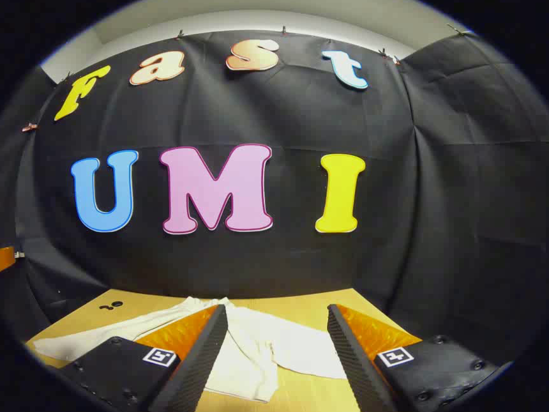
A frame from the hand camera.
Comparing the garment located at (251, 359) and the surface at (161, 111), the smaller distance from the camera belongs to the garment located at (251, 359).
Comparing the surface at (113, 234) and the surface at (427, 196), the smaller distance from the camera belongs to the surface at (113, 234).
Comparing the surface at (140, 168) and the surface at (330, 363), the smaller distance from the camera belongs to the surface at (330, 363).
The distance from the camera to the surface at (360, 282) comes out to 31.2 in.
In this image, the depth of the surface at (390, 150) is roughly 29.6 in.
